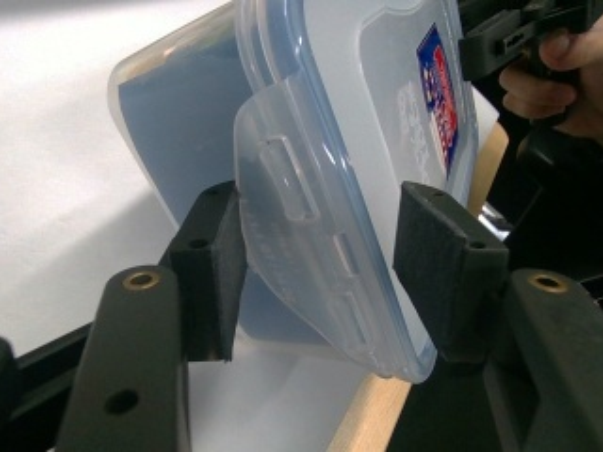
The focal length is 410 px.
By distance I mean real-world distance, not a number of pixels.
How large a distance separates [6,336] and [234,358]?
0.07 metres

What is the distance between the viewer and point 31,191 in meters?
0.15

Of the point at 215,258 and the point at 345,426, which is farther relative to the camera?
the point at 345,426

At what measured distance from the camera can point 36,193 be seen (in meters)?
0.15

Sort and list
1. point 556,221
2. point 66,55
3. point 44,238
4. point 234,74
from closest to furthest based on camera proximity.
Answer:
point 234,74 < point 44,238 < point 66,55 < point 556,221

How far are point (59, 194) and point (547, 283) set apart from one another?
0.517ft

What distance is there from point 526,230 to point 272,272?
368 millimetres

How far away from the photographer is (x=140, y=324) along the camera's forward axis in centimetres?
6.4

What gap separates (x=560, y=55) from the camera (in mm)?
233

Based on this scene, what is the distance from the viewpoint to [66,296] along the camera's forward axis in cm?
13.4

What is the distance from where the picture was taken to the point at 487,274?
8.0 centimetres

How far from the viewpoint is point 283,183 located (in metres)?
0.10

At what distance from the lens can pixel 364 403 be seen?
6.88 inches

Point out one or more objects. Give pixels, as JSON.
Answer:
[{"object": "container", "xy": [338, 113]}]

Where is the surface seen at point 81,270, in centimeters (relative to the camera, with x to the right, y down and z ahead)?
(-7.7, 1.6, 14.1)

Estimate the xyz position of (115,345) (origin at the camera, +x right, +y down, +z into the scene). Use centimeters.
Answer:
(-2.7, 1.8, 5.9)

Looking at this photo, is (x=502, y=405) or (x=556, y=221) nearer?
(x=502, y=405)

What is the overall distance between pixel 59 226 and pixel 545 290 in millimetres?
149
